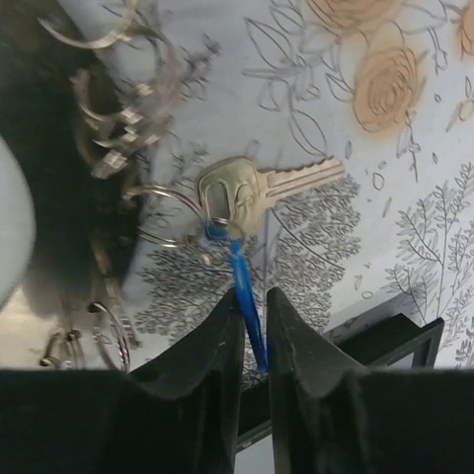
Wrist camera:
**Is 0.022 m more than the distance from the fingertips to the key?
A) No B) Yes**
A

